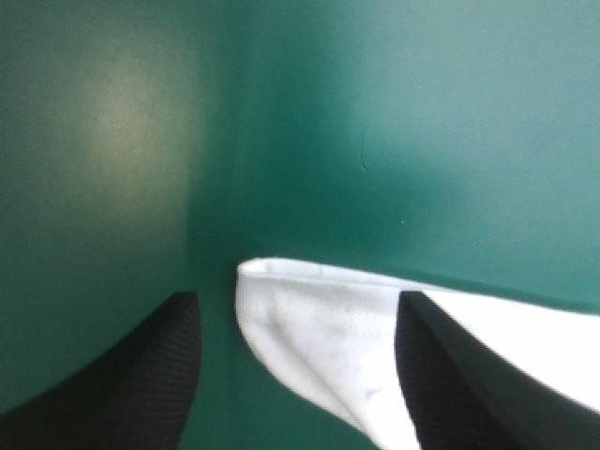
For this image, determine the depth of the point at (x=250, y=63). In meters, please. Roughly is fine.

Roughly 0.13 m

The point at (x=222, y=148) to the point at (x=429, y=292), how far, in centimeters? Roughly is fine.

Roughly 8 cm

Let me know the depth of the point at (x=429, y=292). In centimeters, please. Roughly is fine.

Roughly 15 cm

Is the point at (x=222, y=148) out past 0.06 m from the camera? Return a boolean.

True

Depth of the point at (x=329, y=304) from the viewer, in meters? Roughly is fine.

Roughly 0.15 m

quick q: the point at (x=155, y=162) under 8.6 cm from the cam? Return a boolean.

False

